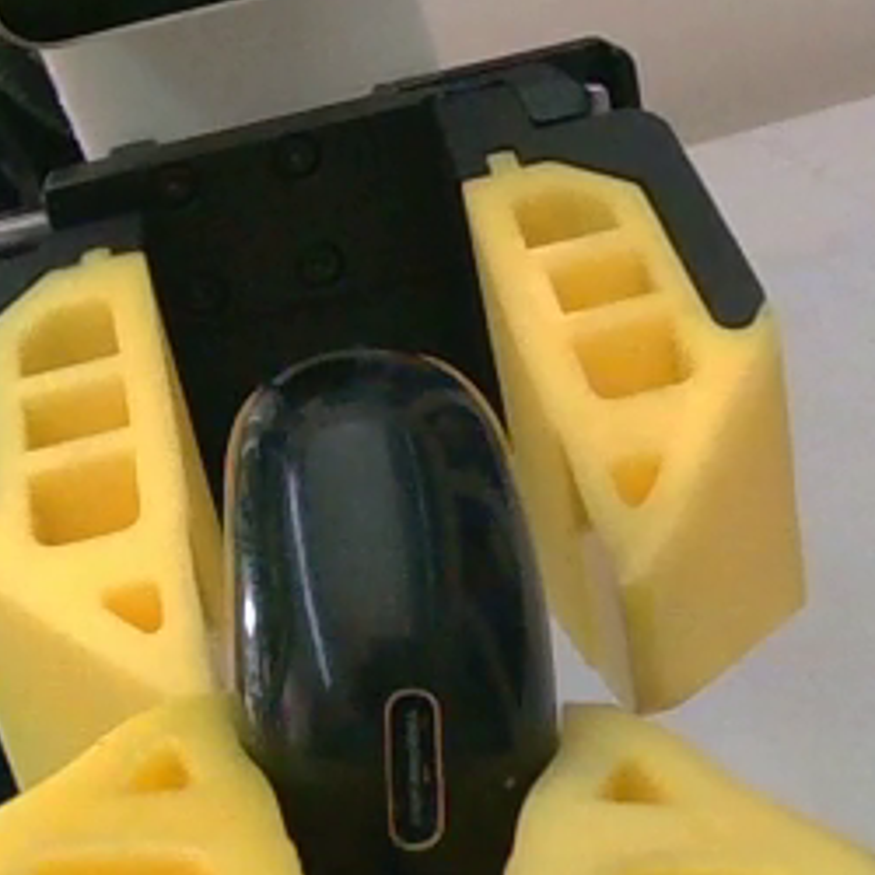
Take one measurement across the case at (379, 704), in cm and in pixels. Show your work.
Actual size: about 1.9 cm
Edge pixels: (235, 725), (554, 680)
Apparent size = sqrt((554 - 235)^2 + (725 - 680)^2) = 322 px
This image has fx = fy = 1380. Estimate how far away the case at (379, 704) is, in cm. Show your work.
Distance = focal length * actual size / apparent size = 1380 * 1.9 / 322 = 8.1 cm
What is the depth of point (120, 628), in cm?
11.8
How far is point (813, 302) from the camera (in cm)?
56.7
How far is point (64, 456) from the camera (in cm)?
13.3
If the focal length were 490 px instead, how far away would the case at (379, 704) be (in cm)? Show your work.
Distance = focal length * actual size / apparent size = 490 * 1.9 / 322 = 2.9 cm
